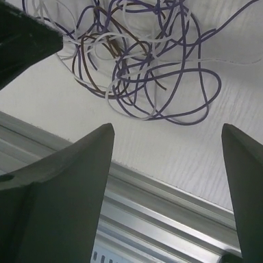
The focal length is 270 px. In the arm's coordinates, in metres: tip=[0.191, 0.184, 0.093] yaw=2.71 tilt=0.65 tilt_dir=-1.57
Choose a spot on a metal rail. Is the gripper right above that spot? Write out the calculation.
Metal rail: at (153, 208)
Spot straight below the gripper: (196, 94)
Gap right in the picture ≈ -0.044 m
Gap up in the picture ≈ -0.131 m
Picture right, in the arm's axes = (cos(yaw), sin(yaw)) = (cos(2.71), sin(2.71)) = (-0.908, 0.418)
Picture up, in the arm's axes = (-sin(yaw), cos(yaw)) = (-0.418, -0.908)
Move = gap right × picture right + gap up × picture up = -0.044 × (-0.908, 0.418) + (-0.131) × (-0.418, -0.908) = (0.095, 0.101) m
New position = tip + move = (0.191, 0.184) + (0.095, 0.101) = (0.286, 0.285) m
Distance to move = √(0.095² + 0.101²) = 0.139 m
Lined up (within 0.02 m)? 0.139 ≥ 0.02, so no
